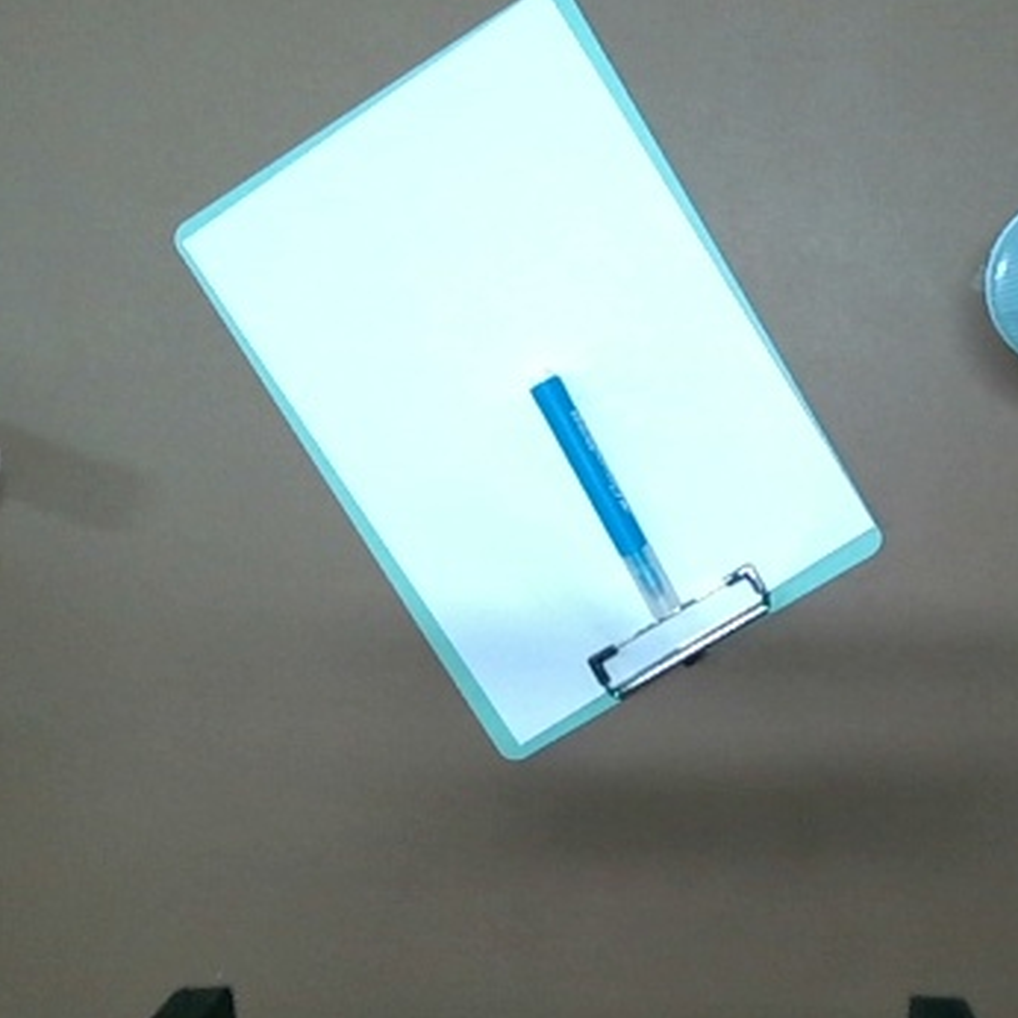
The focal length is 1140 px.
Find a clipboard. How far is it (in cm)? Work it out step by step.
Location: (519, 342)
Edges: (363, 104), (706, 653)
Size in the image = sqrt((706 - 363)^2 + (653 - 104)^2) = 647 px
Real size: about 30.9 cm
Distance = focal length * real size / size in the image = 1140 * 30.9 / 647 = 54.4 cm
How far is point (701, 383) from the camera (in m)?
0.551
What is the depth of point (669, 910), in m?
0.596
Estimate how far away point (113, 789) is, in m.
0.594
